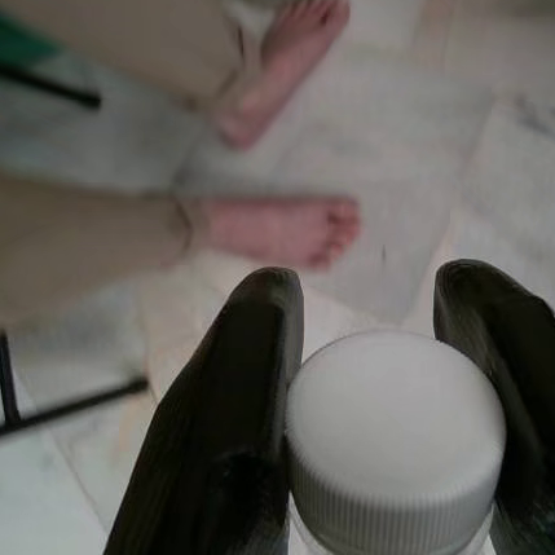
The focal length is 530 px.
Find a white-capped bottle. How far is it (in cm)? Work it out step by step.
Position in the image: (395, 437)
Opposite edges: (287, 442), (505, 442)
Size in the image = 505 - 287 = 218 px
Physical size ≈ 2.6 cm
Depth = focal length × physical size / size in the image = 530 × 2.6 / 218 = 6.3 cm
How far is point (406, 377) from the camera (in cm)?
6.8
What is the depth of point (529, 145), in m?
0.639
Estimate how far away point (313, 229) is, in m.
0.653
